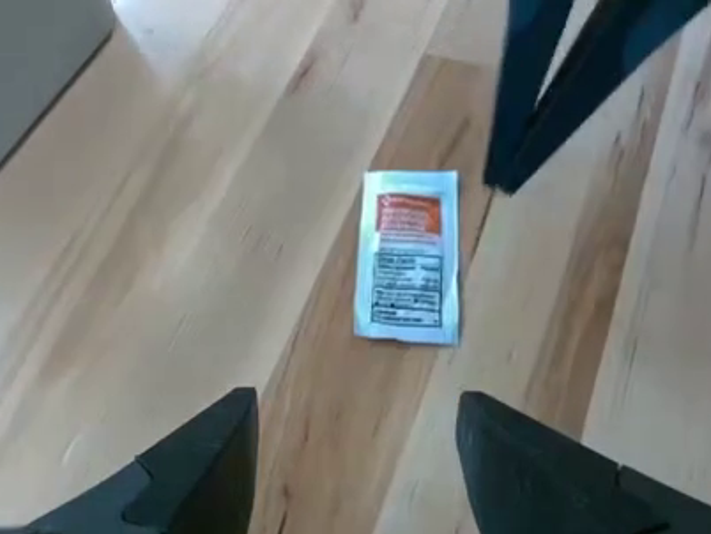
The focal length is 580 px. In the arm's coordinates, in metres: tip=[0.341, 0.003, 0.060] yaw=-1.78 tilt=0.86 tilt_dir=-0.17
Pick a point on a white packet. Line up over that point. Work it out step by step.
White packet: pixel (407, 299)
Spot straight below the gripper: (364, 491)
Offset right in the image ≈ 0.015 m
Offset up in the image ≈ 0.057 m
Image right, in the arm's axes = (cos(yaw), sin(yaw)) = (cos(-1.78), sin(-1.78)) = (-0.208, -0.978)
Image up, in the arm's axes = (-sin(yaw), cos(yaw)) = (0.978, -0.208)
Move = offset right · image right + offset up · image up = 0.015 · (-0.208, -0.978) + 0.057 · (0.978, -0.208) = (0.053, -0.027) m
Target = tip + move = (0.341, 0.003) + (0.053, -0.027) = (0.394, -0.024) m
Length of the move = √(0.053² + (-0.027)²) = 0.059 m
Already lined up (within 0.02 m)? 0.059 ≥ 0.02, so no
